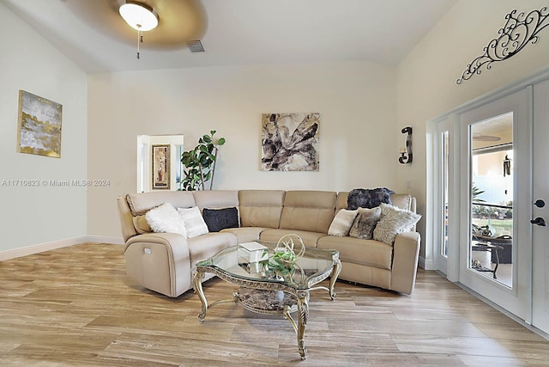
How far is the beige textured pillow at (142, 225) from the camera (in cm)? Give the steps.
Endpoints: (136, 215), (145, 233)
Actual size ≈ 21.5 cm
Apparent size = √((145 − 136)² + (233 − 215)²) = 20 px
Focal length ≈ 260 px
Distance = focal length × actual size ÷ apparent size = 260 × 21.5 ÷ 20 = 279.5 cm
